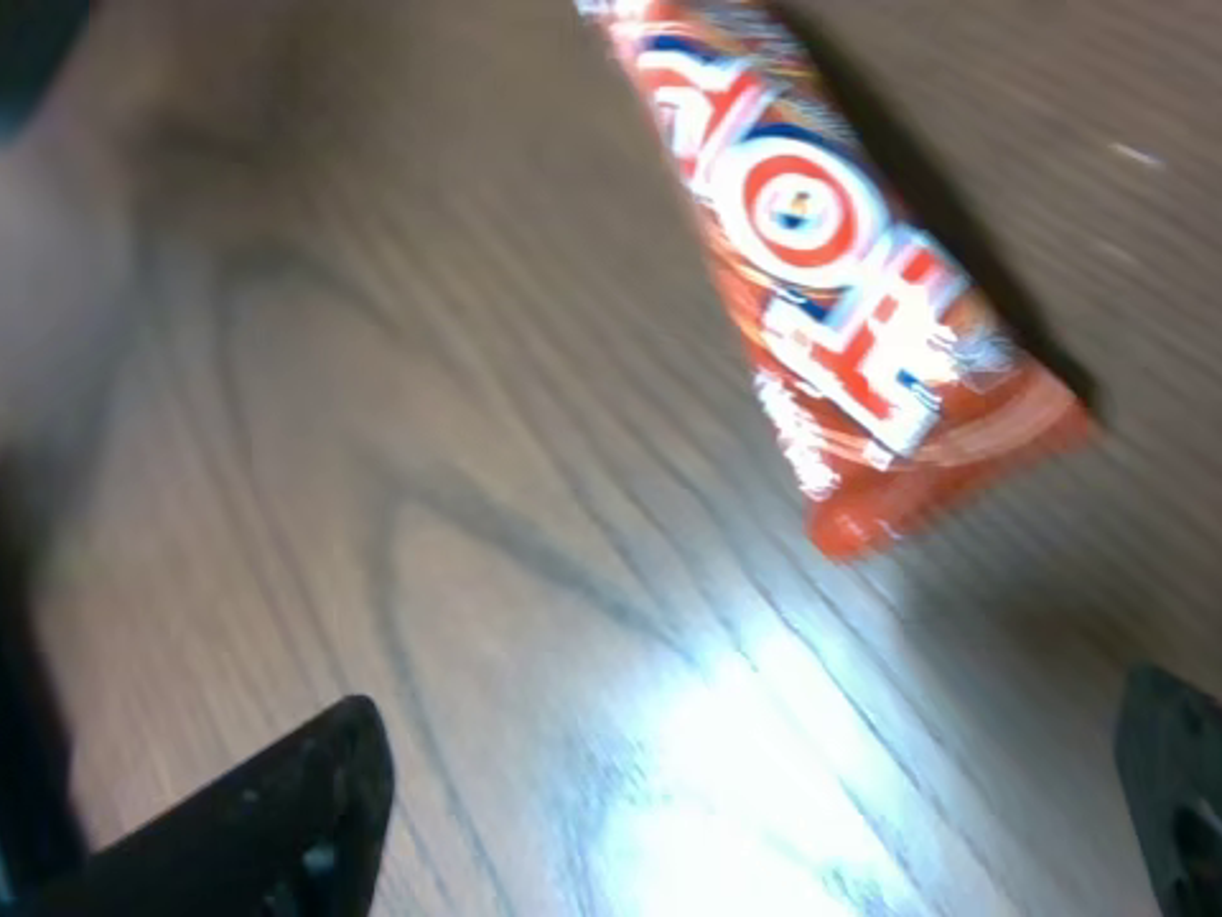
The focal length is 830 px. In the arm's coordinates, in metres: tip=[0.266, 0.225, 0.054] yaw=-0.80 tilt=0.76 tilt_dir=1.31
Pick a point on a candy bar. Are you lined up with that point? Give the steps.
Candy bar: pixel (833, 291)
Where the gripper would land if lowered straight down: (890, 711)
Error right in the image ≈ 0.000 m
Error up in the image ≈ 0.073 m
Image right, in the arm's axes = (cos(yaw), sin(yaw)) = (cos(-0.80), sin(-0.80)) = (0.697, -0.717)
Image up, in the arm's axes = (-sin(yaw), cos(yaw)) = (0.717, 0.697)
Move = error right * image right + error up * image up = 0.000 * (0.697, -0.717) + 0.073 * (0.717, 0.697) = (0.052, 0.051) m
New position = tip + move = (0.266, 0.225) + (0.052, 0.051) = (0.318, 0.276) m
Length of the move = sqrt(0.052^2 + 0.051^2) = 0.073 m
Lined up (within 0.02 m)? 0.073 >= 0.02, so no
